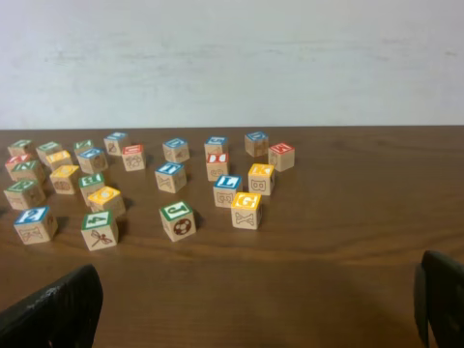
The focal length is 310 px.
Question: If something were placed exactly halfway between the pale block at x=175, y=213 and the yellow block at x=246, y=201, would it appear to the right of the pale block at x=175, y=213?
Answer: yes

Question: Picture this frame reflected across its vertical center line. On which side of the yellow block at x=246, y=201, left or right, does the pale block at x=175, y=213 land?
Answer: right

